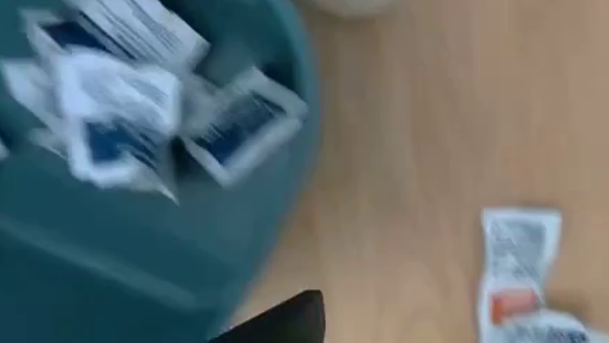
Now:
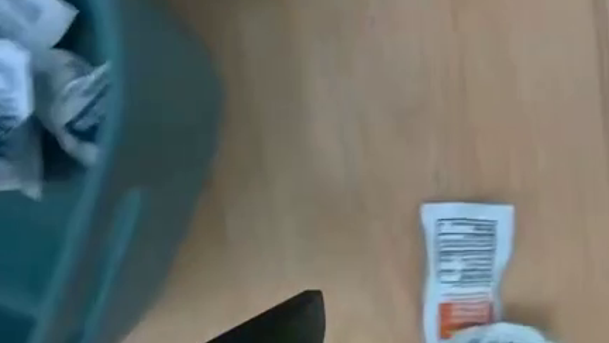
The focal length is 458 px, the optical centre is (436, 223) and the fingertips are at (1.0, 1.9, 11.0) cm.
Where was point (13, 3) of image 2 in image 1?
[164, 37]
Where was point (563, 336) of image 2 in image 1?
[597, 325]
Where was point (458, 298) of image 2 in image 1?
[509, 290]
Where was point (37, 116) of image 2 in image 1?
[176, 130]
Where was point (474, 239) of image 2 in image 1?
[525, 240]
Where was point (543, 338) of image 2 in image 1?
[580, 325]
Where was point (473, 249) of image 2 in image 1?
[524, 248]
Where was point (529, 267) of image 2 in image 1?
[570, 265]
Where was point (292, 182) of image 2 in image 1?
[374, 189]
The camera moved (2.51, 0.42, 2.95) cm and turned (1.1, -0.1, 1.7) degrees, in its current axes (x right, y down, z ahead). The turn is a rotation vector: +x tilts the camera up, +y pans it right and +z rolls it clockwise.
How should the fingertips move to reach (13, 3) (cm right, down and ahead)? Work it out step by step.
Match in image 1: (164, 37)
Lens distortion: small
Without the rotation = (164, 37) rotated by (-1.1, 0.1, -1.7) degrees = (162, 55)
Shift in x = 162 − 13 = 149 px
Pixels from centre = 162 − 436 = -274 px
Depth = (focal length × move right − pixels from centre × move ahead) ÷ shift = (458 × 2.51 − (-274) × 2.95) ÷ 149 = (1149.58 − (-808.3)) ÷ 149 = 1957.88 ÷ 149 = 13.1 cm
Right of the camera = (x − centre x) × depth ÷ focal length = (13 − 436) × 13.1 ÷ 458 = -12.1 cm
Down from the camera = (y − centre y) × depth ÷ focal length = (3 − 223) × 13.1 ÷ 458 = -6.3 cm
Offset = (right, down, depth) − fingertips = (-12.1, -6.3, 13.1) − (1.0, 1.9, 11.0) = (-13.1, -8.2, 2.1) cm
Between the fingers? no
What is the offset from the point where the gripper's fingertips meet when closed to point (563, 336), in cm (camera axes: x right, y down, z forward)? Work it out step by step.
Match in image 1: (597, 325)
Lens distortion: small
Without the rotation = (597, 325) rotated by (-1.1, 0.1, -1.7) degrees = (602, 329)
Shift in x = 602 − 563 = 39 px
Pixels from centre = 602 − 436 = 166 px
Depth = (focal length × move right − pixels from centre × move ahead) ÷ shift = (458 × 2.51 − 166 × 2.95) ÷ 39 = (1149.58 − 489.7) ÷ 39 = 659.88 ÷ 39 = 16.9 cm
Right of the camera = (x − centre x) × depth ÷ focal length = (563 − 436) × 16.9 ÷ 458 = 4.7 cm
Down from the camera = (y − centre y) × depth ÷ focal length = (336 − 223) × 16.9 ÷ 458 = 4.2 cm
Offset = (right, down, depth) − fingertips = (4.7, 4.2, 16.9) − (1.0, 1.9, 11.0) = (3.7, 2.3, 5.9) cm
Between the fingers? no
